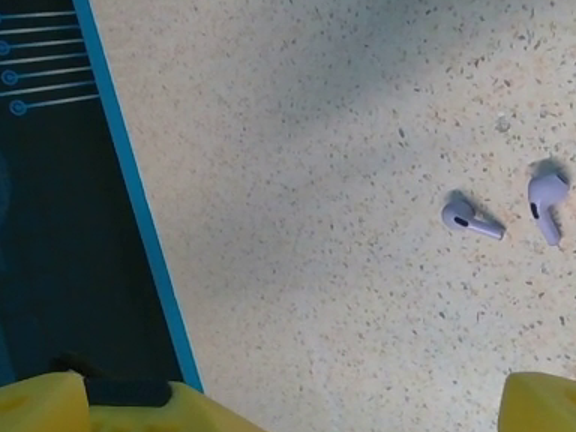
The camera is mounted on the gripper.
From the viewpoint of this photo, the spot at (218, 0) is 44 centimeters away.
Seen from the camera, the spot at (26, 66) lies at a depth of 68 centimeters.
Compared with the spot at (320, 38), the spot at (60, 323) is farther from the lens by 30 centimeters.
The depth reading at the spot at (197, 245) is 57 centimeters.
